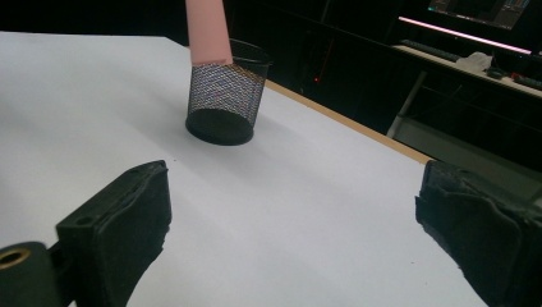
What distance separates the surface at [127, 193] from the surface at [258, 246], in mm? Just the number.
152
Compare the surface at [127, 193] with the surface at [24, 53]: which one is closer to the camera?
surface at [127, 193]
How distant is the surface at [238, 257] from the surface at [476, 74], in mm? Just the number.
1136
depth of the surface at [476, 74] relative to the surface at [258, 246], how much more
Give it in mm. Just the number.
767
